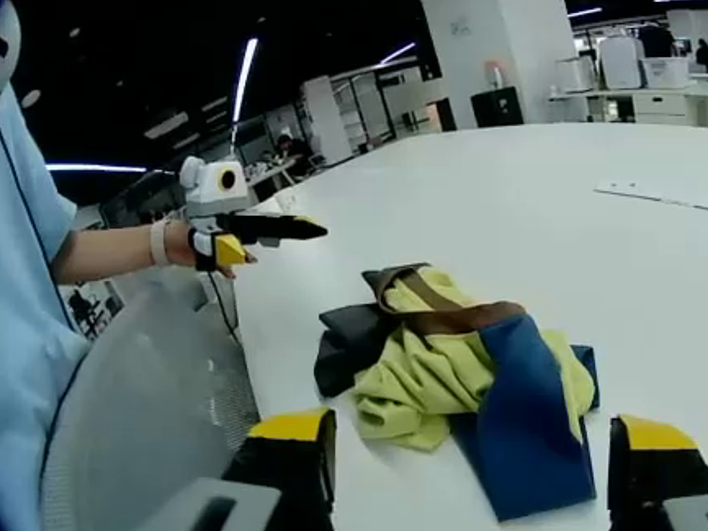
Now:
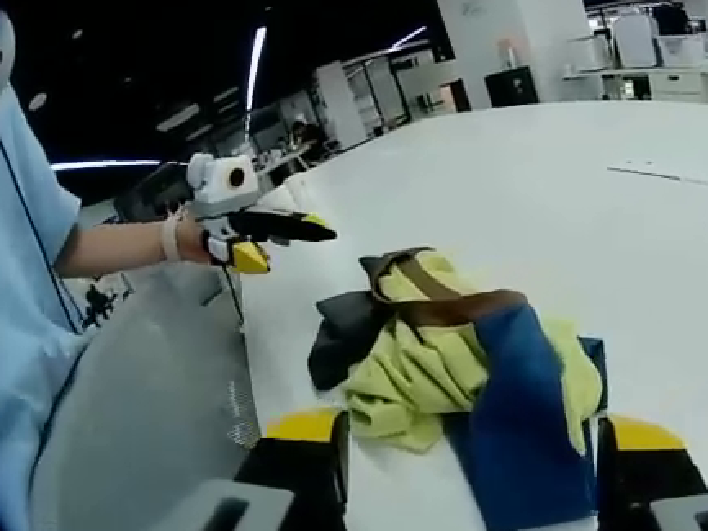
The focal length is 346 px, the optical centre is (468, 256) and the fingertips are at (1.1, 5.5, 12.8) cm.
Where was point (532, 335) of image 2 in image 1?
[533, 342]
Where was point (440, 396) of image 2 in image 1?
[449, 398]
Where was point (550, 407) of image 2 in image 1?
[552, 407]
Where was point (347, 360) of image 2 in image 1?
[353, 367]
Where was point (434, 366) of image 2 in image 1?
[443, 371]
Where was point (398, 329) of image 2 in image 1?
[405, 337]
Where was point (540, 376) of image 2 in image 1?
[542, 379]
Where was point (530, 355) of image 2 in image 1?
[532, 360]
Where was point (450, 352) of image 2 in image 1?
[457, 357]
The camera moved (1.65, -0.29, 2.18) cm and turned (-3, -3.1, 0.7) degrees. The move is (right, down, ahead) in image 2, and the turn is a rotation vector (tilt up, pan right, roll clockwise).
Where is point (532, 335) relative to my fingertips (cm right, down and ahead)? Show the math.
Match in image 1: (533, 342)
Lens distortion: small
Without the rotation = (533, 342) rotated by (3, 3.1, -0.7) degrees = (553, 323)
Disparity in x = 553 − 532 = 21 px
Pixels from centre = 553 − 468 = 85 px
Depth = (focal length × move right − pixels from centre × move ahead) ÷ disparity = (346 × 1.65 − 85 × 2.18) ÷ 21 = (570.9 − 185.3) ÷ 21 = 385.6 ÷ 21 = 18.4 cm
Right of the camera = (x − centre x) × depth ÷ focal length = (532 − 468) × 18.4 ÷ 346 = 3.4 cm
Down from the camera = (y − centre y) × depth ÷ focal length = (335 − 256) × 18.4 ÷ 346 = 4.2 cm
Offset = (right, down, depth) − fingertips = (3.4, 4.2, 18.4) − (1.1, 5.5, 12.8) = (2.3, -1.3, 5.6) cm
If I closed now, would that point be between the fingertips? no
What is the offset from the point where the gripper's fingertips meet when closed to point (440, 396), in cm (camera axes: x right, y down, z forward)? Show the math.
Match in image 1: (449, 398)
Lens distortion: small
Without the rotation = (449, 398) rotated by (3, 3.1, -0.7) degrees = (470, 377)
Disparity in x = 470 − 440 = 30 px
Pixels from centre = 470 − 468 = 2 px
Depth = (focal length × move right − pixels from centre × move ahead) ÷ disparity = (346 × 1.65 − 2 × 2.18) ÷ 30 = (570.9 − 4.36) ÷ 30 = 566.54 ÷ 30 = 18.9 cm
Right of the camera ≈ -1.6 cm
Down from the camera ≈ 8.1 cm
Offset = (right, down, depth) − fingertips = (-1.6, 8.1, 18.9) − (1.1, 5.5, 12.8) = (-2.7, 2.6, 6.1) cm
If I closed now, would that point be between the fingertips? no
